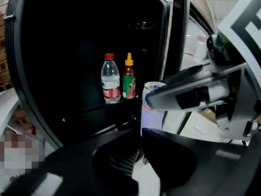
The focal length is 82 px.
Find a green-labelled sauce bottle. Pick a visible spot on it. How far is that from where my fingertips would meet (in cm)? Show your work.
Where the fingertips would meet: pixel (145, 127), depth ≈ 11.0 cm
Green-labelled sauce bottle: pixel (130, 77), depth ≈ 29.5 cm
Ahead = object depth - fingertip depth = 29.5 - 11.0 = 18.5 cm
Right of the fingertips ≈ -4.3 cm
Down from the fingertips ≈ -9.7 cm
Distance = sqrt(ahead^2 + right^2 + down^2) = sqrt(18.5^2 + (-4.3)^2 + (-9.7)^2) = 21.3 cm
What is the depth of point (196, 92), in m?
0.075
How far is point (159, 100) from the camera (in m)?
0.113
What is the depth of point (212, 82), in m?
0.062
